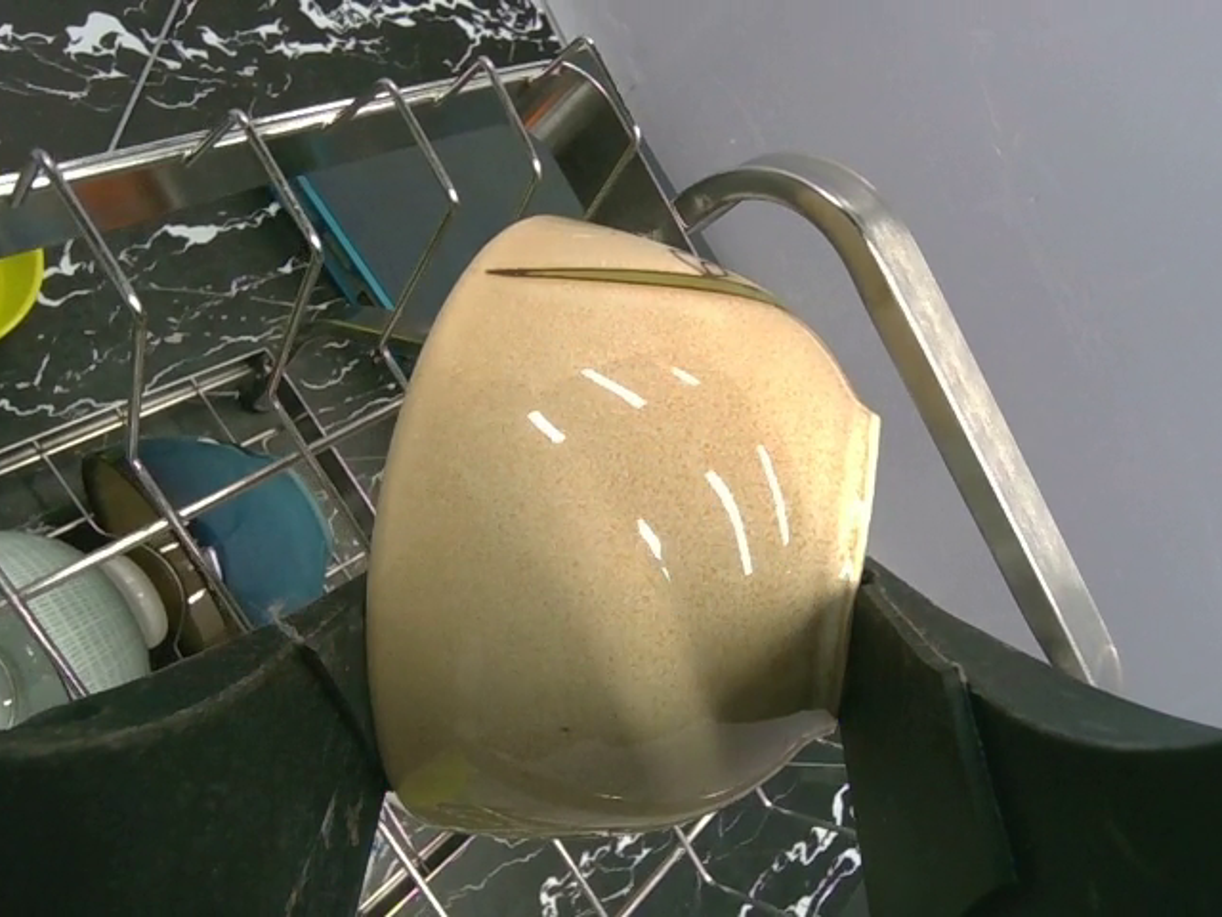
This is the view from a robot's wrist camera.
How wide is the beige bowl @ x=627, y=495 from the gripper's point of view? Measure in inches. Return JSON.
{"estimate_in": 2.5}
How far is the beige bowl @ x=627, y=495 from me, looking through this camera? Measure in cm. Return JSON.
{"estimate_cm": 10.5}
